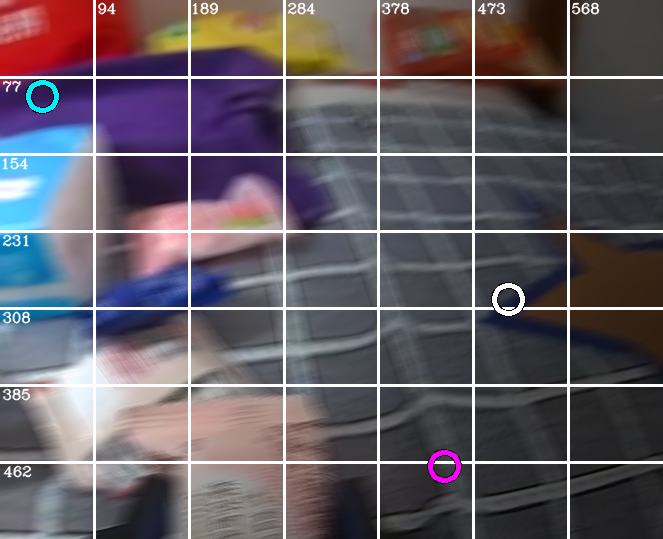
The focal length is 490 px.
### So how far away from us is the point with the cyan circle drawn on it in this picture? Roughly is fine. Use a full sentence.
From where the picture was taken, the point with the cyan circle drawn on it is about 38 cm away.

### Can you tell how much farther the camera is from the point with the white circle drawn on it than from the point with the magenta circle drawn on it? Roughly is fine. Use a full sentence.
Depth-wise, the point with the white circle drawn on it exceeds the point with the magenta circle drawn on it by 7 cm.

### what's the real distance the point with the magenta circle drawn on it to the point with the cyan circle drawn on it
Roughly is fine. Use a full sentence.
Measured point to point, the point with the magenta circle drawn on it and the point with the cyan circle drawn on it are 44 cm apart.

